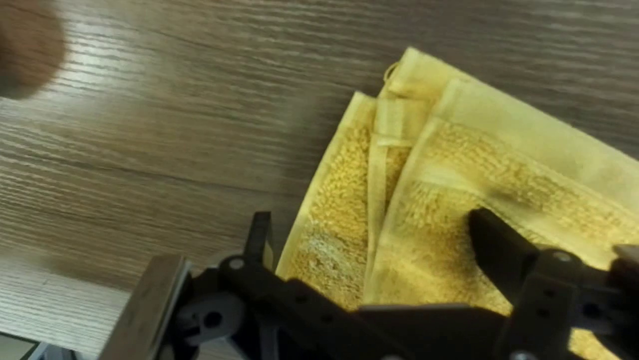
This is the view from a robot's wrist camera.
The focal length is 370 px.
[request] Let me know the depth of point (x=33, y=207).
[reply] around 21.4 cm
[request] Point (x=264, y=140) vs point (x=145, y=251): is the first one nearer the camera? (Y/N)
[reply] Y
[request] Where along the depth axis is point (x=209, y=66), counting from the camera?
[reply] around 15.5 cm
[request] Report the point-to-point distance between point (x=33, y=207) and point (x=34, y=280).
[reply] around 5.9 cm
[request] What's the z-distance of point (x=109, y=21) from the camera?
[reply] around 15.6 cm
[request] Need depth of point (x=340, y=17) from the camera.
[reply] around 13.7 cm
